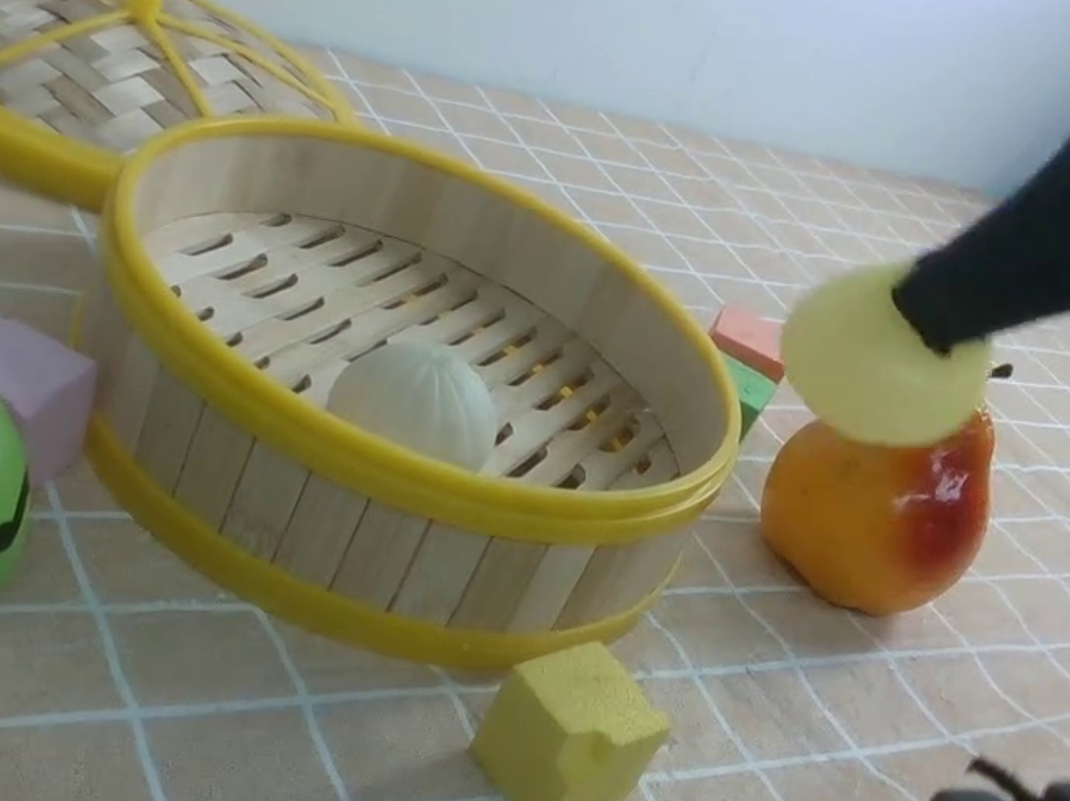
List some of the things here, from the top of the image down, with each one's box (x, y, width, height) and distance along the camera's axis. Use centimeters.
round wooden basket: [73, 119, 664, 549]; 51.4 cm
red block: [709, 306, 75, 78]; 63.0 cm
white egg: [326, 342, 172, 130]; 42.0 cm
green block: [722, 356, 54, 83]; 60.6 cm
orange red fruit: [761, 409, 234, 208]; 50.8 cm

